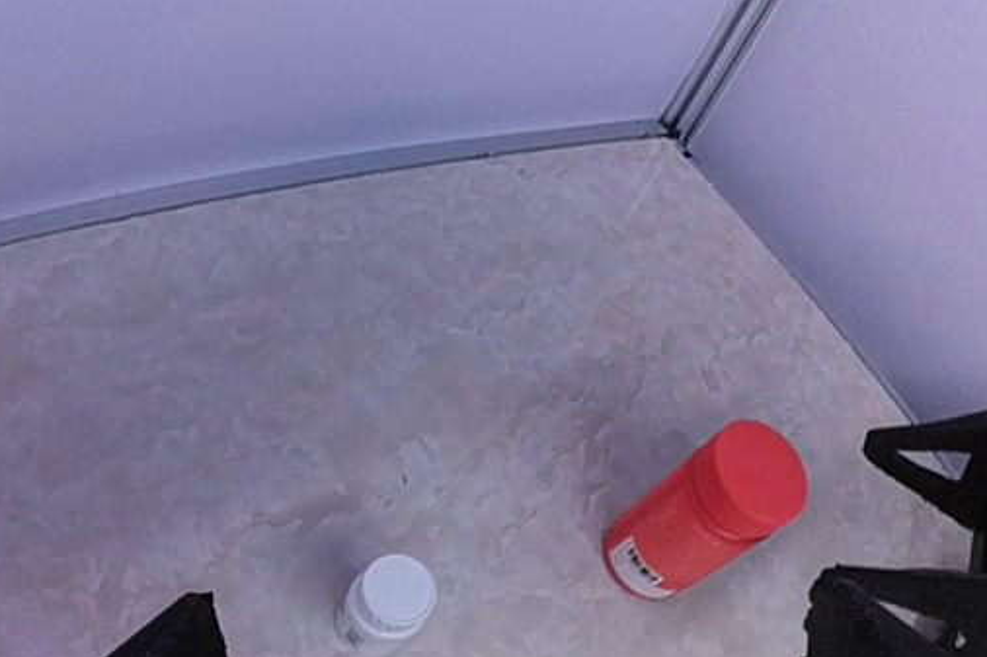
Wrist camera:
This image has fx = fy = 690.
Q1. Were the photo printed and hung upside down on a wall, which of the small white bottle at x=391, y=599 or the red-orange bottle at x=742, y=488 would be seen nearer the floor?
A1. the red-orange bottle

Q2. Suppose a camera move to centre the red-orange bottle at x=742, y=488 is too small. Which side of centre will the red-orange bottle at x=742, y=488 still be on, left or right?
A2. right

